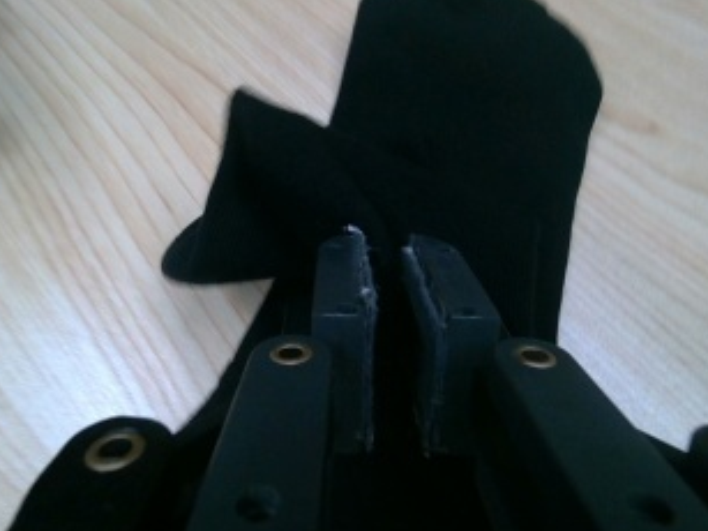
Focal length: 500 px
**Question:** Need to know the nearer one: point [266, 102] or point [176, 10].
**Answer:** Point [266, 102].

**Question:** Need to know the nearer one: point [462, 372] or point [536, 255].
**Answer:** Point [462, 372].

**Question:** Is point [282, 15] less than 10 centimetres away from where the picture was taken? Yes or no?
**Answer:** No.

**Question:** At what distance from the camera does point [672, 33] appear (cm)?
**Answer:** 18.2 centimetres.

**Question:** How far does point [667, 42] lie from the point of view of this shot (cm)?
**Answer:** 18.1 centimetres.

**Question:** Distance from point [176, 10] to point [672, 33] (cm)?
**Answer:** 18.7 centimetres.

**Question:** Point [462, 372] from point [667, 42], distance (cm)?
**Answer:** 17.0 centimetres.

